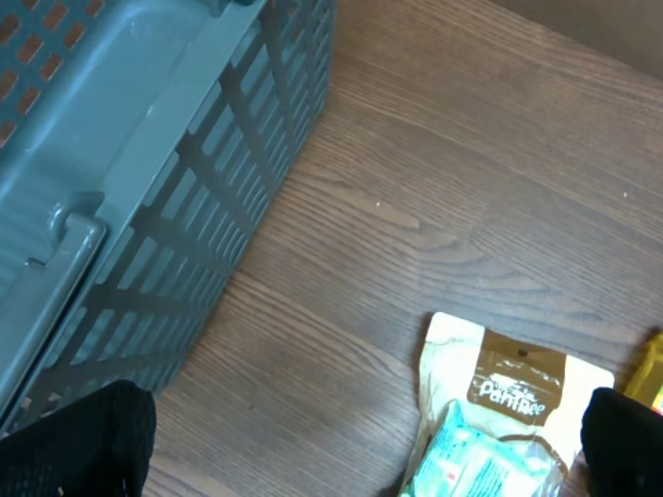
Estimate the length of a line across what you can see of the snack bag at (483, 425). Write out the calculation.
True size ≈ 12.7 cm
Endpoints: (419, 404), (575, 456)
Size in the image = √((575 - 419)² + (456 - 404)²) = 164 px
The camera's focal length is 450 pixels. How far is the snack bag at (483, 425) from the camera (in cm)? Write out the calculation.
Depth = focal length × true size / size in the image = 450 × 12.7 / 164 = 34.8 cm
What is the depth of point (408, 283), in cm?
41.2
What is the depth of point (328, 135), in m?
0.441
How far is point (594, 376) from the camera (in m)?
0.363
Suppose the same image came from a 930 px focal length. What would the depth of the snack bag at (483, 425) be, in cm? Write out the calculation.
Depth = focal length × true size / size in the image = 930 × 12.7 / 164 = 72.0 cm
